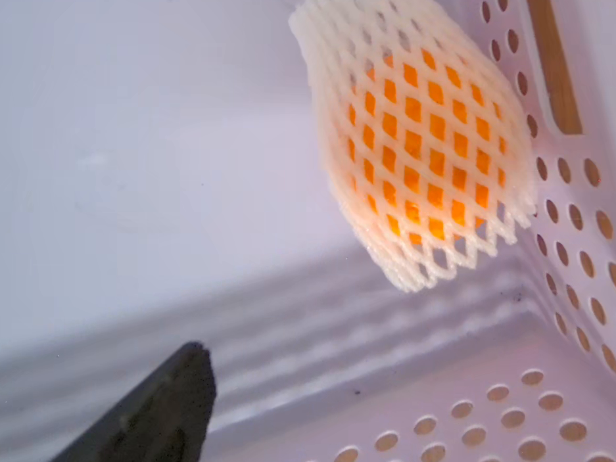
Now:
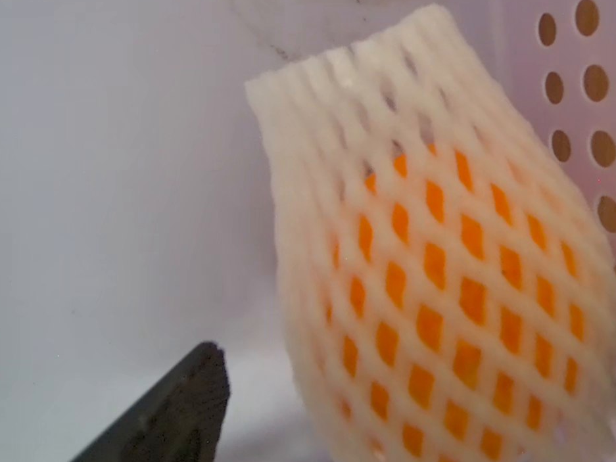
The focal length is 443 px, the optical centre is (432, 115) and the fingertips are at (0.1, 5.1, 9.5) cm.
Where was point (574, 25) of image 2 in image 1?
out of view
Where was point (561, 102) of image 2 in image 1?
[490, 19]
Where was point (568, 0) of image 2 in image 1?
out of view
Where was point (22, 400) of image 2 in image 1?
[184, 234]
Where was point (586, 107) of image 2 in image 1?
[501, 17]
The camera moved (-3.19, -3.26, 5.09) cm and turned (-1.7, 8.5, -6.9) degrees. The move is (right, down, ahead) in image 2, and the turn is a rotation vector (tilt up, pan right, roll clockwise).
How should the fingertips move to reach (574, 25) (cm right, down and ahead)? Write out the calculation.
Same point in image 1: out of view, so can't triangulate
Depth by eye: about 10.5 cm
Right of the camera = (x - centre x) * depth / focal length = (574 - 432) * 10.5 / 443 = 3.4 cm
Down from the camera = (y - centre y) * depth / focal length = (25 - 115) * 10.5 / 443 = -2.1 cm
From the fingertips = (right, down, depth) - fingertips = (3.4, -2.1, 10.5) - (0.1, 5.1, 9.5) = (3.3, -7.2, 1.0) cm
If I closed now, would that point be between the fingertips? no
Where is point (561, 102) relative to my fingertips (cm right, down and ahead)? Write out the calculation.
Same point in image 1: (490, 19)
Lens distortion: small
Corrected for the turn = (490, 19) rotated by (1.7, -8.5, 6.9) degrees = (436, 10)
Parallax in x = 436 - 561 = -125 px
Pixels from centre = 436 - 432 = 4 px
Depth = (focal length * move right - pixels from centre * move ahead) / parallax = (443 * (-3.19) - 4 * 5.09) / (-125) = (-1413.17 - 20.36) / (-125) = -1433.53 / (-125) = 11.5 cm
Right of the camera = (x - centre x) * depth / focal length = (561 - 432) * 11.5 / 443 = 3.3 cm
Down from the camera = (y - centre y) * depth / focal length = (102 - 115) * 11.5 / 443 = -0.3 cm
From the fingertips = (right, down, depth) - fingertips = (3.3, -0.3, 11.5) - (0.1, 5.1, 9.5) = (3.2, -5.4, 2.0) cm
If I closed now, would that point be between the fingertips? no
